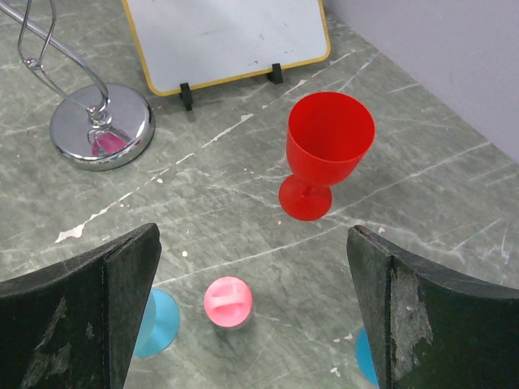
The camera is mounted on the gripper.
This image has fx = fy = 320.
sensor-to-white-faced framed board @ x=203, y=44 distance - 47.9 centimeters
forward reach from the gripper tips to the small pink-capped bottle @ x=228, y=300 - 1.7 centimeters
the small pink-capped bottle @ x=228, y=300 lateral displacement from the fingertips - left 2.8 centimeters
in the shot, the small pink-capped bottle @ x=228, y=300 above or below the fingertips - below
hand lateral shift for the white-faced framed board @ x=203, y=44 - left 9.3 centimeters
